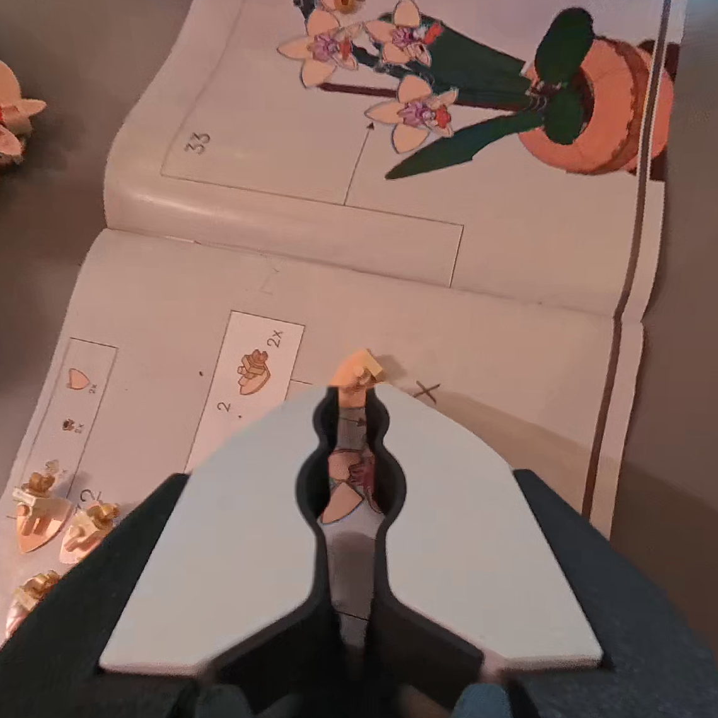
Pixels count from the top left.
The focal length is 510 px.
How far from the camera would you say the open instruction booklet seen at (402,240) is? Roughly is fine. 17 centimeters.
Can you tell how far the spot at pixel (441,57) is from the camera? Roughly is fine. 19 centimeters.
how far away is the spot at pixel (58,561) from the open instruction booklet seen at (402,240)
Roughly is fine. 15 centimeters.
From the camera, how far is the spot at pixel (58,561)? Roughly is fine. 14 centimeters.
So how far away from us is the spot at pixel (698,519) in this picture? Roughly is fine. 13 centimeters.
